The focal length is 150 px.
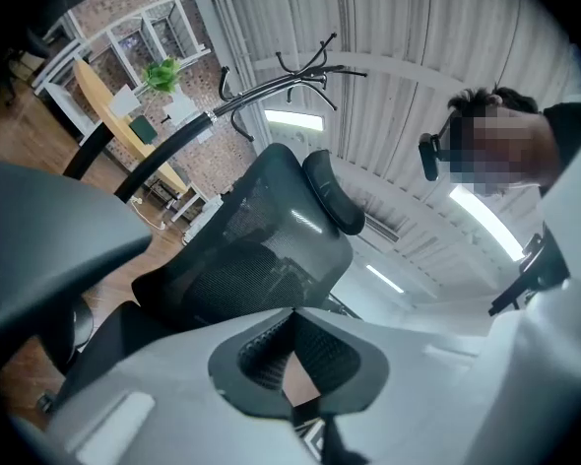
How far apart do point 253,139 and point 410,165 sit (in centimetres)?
208.4

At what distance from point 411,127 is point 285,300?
6.876ft

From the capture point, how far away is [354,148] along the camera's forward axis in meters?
1.992

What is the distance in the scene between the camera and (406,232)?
7.623 feet

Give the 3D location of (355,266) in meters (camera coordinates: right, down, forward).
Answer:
(1.762, 0.933, 3.839)

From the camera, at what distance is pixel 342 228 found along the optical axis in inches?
20.62

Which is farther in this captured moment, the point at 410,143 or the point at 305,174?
the point at 410,143

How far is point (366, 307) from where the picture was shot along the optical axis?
11.555 feet

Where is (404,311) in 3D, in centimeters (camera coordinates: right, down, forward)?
(303.3, 212.5, 313.7)

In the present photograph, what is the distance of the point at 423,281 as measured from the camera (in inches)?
98.75

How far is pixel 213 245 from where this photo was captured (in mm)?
269

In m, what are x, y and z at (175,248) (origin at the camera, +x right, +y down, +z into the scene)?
(-1.414, 0.204, 1.564)

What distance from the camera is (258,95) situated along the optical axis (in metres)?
0.367

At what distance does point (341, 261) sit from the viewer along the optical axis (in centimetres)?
52.8

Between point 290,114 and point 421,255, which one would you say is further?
point 421,255

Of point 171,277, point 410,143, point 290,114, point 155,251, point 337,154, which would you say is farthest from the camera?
point 337,154

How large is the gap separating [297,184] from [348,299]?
13.490ft

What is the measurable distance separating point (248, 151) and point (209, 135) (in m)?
0.944

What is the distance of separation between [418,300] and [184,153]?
241.34 inches

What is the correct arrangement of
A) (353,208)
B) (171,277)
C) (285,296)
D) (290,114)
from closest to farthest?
(171,277) → (285,296) → (353,208) → (290,114)

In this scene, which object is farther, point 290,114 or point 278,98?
point 278,98

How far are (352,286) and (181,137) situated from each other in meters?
4.343

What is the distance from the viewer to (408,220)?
6.969 ft
